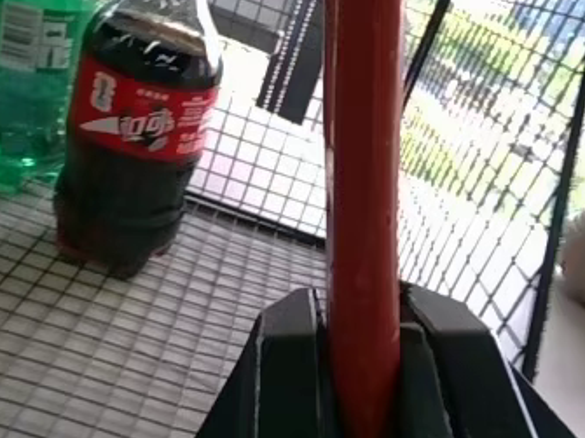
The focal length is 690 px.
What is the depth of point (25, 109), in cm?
32.4
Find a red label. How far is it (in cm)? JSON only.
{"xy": [119, 114], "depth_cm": 27.5}
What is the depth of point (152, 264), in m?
0.341
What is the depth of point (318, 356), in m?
0.073
